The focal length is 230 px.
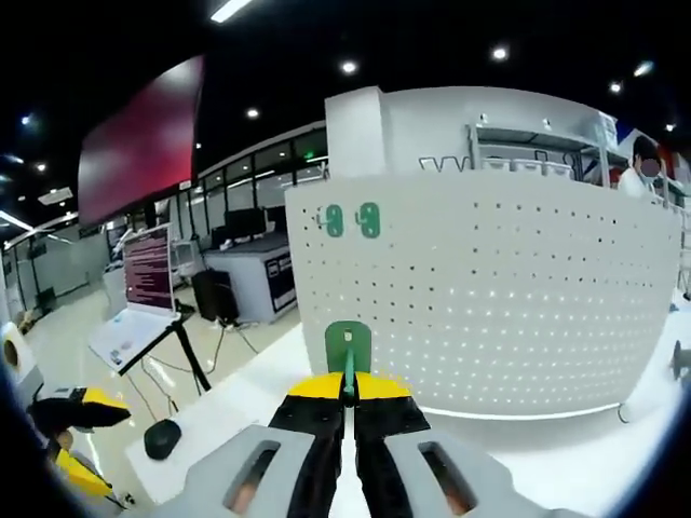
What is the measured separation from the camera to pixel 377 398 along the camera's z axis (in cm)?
7.9

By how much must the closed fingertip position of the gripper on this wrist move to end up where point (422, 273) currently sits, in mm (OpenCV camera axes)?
(79, -47, 142)

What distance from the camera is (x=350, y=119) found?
231.1 cm

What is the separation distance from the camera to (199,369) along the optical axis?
0.646 metres

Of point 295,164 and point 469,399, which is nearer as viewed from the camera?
point 469,399

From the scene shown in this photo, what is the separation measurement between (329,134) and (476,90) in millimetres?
1946

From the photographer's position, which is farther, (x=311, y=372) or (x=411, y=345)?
(x=311, y=372)

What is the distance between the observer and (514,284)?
21.7 cm

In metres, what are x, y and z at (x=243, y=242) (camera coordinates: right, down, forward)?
(-1.364, -0.317, 2.720)

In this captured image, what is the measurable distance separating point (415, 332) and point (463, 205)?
178 mm

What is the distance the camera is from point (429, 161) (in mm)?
2318

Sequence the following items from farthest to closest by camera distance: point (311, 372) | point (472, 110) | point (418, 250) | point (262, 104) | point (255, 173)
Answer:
point (255, 173) > point (262, 104) > point (472, 110) > point (311, 372) > point (418, 250)

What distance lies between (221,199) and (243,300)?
345.3 cm

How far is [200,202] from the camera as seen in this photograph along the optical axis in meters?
4.689

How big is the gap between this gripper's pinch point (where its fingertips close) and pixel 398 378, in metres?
0.247

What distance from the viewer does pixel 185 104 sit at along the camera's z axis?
297 mm

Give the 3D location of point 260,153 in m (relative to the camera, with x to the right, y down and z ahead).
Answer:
(-1.700, -2.178, 3.774)

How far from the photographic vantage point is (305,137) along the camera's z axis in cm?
331.3

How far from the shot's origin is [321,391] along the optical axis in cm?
8.4

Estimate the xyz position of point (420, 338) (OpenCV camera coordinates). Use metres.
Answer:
(0.099, 0.099, 0.295)

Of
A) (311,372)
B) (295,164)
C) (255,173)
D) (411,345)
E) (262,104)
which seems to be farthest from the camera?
(255,173)

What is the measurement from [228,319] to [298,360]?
211.1 centimetres

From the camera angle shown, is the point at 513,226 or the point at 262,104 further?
the point at 262,104

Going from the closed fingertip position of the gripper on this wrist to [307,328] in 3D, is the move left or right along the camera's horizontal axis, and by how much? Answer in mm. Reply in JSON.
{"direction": "left", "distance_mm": 86}

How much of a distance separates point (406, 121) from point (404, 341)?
9.144 ft

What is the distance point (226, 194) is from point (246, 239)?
8.381 feet

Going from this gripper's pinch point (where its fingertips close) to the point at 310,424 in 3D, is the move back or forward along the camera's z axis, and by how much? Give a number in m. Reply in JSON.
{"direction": "back", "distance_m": 0.068}
